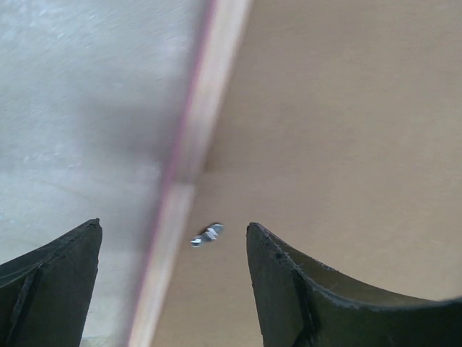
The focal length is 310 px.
Exercise: find the lateral displacement from the fingertips to the plain brown backing board @ (x=351, y=158). Report lengths in cm. Digits only. Positive means right.
Answer:
+11.4
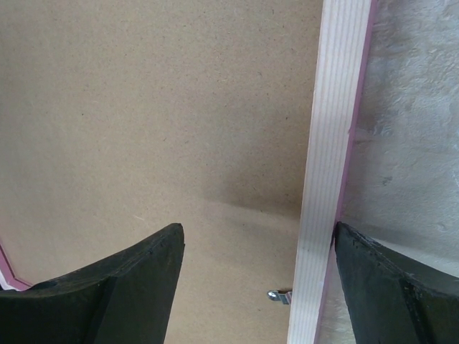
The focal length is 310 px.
Exercise: find the lateral displacement from the fingertips to the metal clip @ (x=275, y=295). Report lengths in cm. Digits only. Positive means right.
Answer:
+1.2
